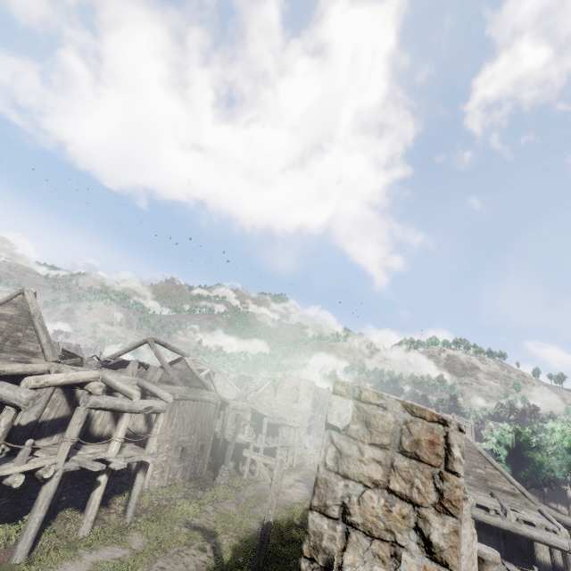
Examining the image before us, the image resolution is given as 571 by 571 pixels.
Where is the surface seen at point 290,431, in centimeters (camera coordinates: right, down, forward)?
(61, 1825, 3572)

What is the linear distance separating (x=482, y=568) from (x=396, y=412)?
596 centimetres

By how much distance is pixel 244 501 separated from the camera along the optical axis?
60.9 feet

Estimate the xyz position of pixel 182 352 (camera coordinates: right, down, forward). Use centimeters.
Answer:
(-941, 615, 2608)

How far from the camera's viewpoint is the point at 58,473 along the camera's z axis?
32.2ft

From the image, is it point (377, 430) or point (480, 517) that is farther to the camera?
point (480, 517)

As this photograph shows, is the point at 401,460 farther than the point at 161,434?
No

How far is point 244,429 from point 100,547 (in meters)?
19.6

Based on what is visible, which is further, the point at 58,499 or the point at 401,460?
the point at 58,499

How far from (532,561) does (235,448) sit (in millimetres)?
22523

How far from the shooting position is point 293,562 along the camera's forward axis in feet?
42.7

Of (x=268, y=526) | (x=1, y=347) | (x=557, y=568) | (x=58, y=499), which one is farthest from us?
(x=557, y=568)

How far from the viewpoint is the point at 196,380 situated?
25.1 metres

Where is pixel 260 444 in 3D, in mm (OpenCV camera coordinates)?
(-2283, 14817, 26562)

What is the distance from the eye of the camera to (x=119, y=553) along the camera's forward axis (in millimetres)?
10281

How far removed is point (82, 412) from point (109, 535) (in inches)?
196

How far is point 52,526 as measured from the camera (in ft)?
35.2

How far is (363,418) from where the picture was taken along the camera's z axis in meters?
2.95

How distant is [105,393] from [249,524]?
10.4 m

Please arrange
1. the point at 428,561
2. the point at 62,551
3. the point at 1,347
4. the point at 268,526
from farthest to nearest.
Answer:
the point at 1,347, the point at 62,551, the point at 268,526, the point at 428,561

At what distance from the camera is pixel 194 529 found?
1343 cm

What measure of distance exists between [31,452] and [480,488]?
22716 millimetres

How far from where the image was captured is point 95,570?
8992 mm
